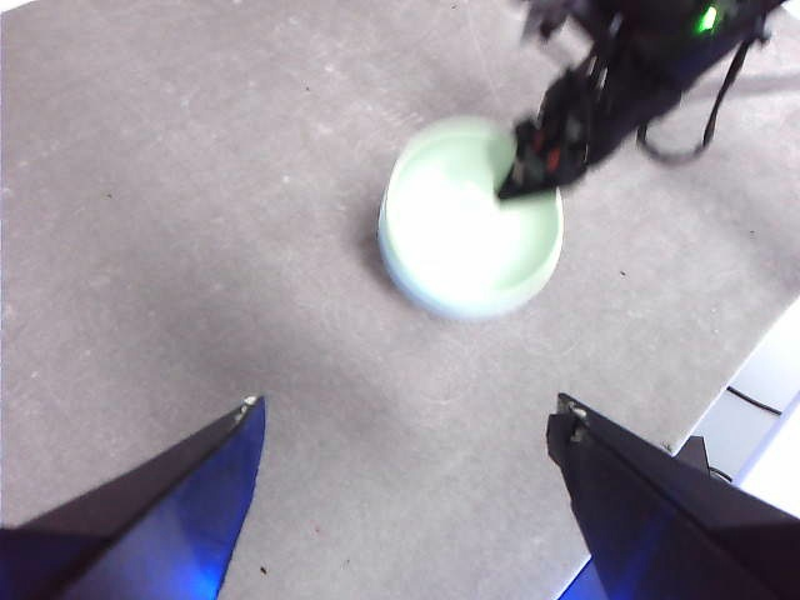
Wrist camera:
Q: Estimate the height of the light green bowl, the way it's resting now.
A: Around 119 mm
